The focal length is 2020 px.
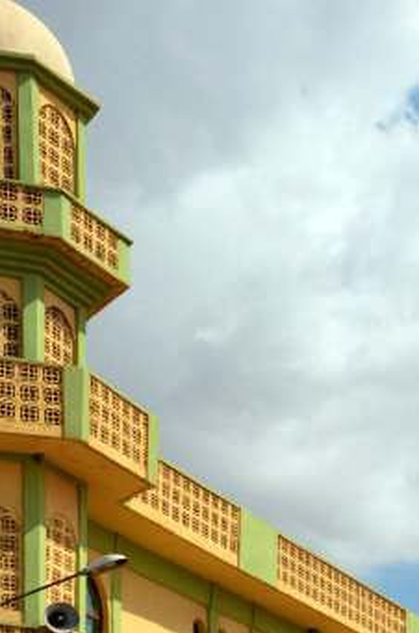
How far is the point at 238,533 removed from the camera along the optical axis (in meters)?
39.1

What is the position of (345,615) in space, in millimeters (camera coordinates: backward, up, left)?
(-43885, -6444, -2947)

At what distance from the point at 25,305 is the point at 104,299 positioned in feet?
8.27

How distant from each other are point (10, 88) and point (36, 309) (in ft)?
12.3

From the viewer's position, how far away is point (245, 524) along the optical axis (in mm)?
39506

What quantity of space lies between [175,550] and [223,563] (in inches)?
48.8

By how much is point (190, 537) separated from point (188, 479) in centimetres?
107

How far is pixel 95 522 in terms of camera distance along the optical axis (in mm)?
35725

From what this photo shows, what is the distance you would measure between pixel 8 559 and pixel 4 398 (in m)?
2.48

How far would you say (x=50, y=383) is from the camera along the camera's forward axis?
104 feet

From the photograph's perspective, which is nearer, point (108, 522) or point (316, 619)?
point (108, 522)

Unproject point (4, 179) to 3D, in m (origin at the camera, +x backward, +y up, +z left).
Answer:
(-32.83, 2.22, 3.31)

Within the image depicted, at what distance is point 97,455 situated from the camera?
32.2 metres

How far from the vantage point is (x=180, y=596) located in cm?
3864

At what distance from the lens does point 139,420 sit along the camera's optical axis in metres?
34.0

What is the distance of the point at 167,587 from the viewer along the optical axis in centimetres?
3808

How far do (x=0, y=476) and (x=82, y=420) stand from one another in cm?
159

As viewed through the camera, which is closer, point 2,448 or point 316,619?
point 2,448

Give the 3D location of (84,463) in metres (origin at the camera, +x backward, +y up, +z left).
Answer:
(-32.64, -2.34, 2.00)

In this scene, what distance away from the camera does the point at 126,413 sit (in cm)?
3349

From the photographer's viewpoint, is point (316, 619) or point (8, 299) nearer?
point (8, 299)
